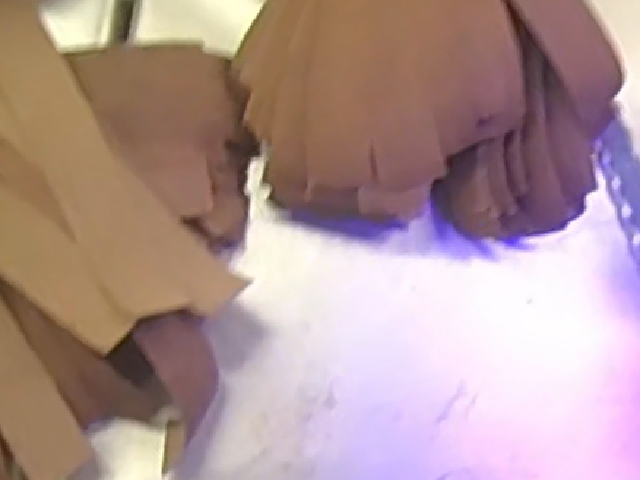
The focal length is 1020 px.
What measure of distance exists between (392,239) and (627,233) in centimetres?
7.6

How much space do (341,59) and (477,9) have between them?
4.3 cm

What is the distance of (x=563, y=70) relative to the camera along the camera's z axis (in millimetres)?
302

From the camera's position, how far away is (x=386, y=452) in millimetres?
307

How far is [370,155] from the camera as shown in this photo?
300 mm

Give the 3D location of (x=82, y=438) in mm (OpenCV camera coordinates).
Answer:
(-67, 56, 301)

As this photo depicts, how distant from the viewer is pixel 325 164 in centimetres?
30.4

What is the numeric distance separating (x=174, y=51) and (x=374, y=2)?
0.228ft

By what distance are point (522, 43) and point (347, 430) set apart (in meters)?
0.126

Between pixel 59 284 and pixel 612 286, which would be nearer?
pixel 59 284

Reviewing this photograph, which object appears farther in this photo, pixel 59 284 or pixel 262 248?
pixel 262 248

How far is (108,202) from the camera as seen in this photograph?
0.295m

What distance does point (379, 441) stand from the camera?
0.308 m

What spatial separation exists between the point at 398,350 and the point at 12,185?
0.124 meters

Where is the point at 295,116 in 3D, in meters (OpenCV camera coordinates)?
(-0.007, -0.037, 0.307)

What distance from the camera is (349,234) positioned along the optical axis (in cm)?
32.6

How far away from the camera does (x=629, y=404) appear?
1.029 feet

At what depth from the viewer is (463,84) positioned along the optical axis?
0.957ft

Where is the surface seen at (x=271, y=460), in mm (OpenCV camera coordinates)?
(-14, 63, 307)

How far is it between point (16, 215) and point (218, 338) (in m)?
0.070

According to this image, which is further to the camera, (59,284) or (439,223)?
(439,223)
